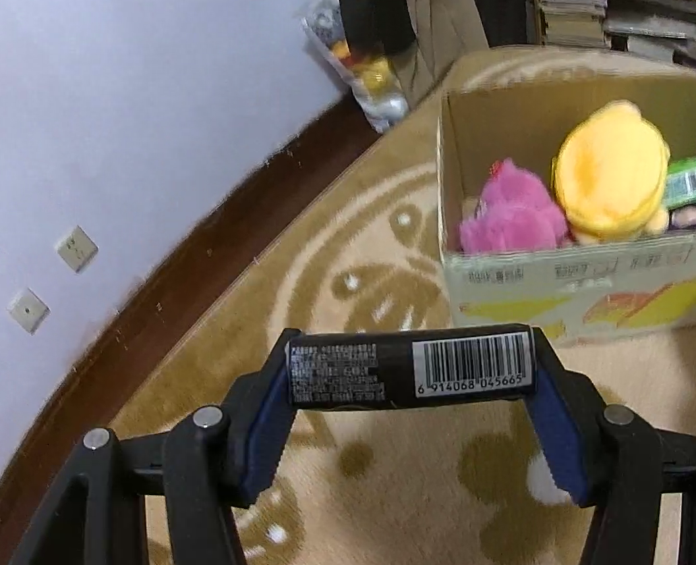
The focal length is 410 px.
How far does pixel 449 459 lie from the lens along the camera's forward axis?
219 mm

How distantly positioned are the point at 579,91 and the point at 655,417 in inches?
8.77

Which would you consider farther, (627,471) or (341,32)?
(341,32)

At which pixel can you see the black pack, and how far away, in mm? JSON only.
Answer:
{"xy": [408, 375], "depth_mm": 100}

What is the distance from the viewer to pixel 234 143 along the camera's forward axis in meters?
1.068

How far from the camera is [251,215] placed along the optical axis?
1181mm

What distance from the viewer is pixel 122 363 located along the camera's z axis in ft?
3.307

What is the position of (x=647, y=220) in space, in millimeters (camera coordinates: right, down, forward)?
(174, -32, 189)

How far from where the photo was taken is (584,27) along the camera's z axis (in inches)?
31.78

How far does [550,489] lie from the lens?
188 millimetres

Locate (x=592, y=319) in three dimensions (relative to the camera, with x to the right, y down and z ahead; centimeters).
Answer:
(13.6, 2.5, 20.0)

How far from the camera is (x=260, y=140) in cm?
112.3

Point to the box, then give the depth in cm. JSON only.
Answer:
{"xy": [609, 276], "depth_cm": 16.3}

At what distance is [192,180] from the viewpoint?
3.345ft

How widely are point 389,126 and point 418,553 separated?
3.989 feet

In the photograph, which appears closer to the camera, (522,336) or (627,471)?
(627,471)

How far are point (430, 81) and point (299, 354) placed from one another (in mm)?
1175

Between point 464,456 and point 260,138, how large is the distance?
1.089m

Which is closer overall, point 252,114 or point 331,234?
point 331,234
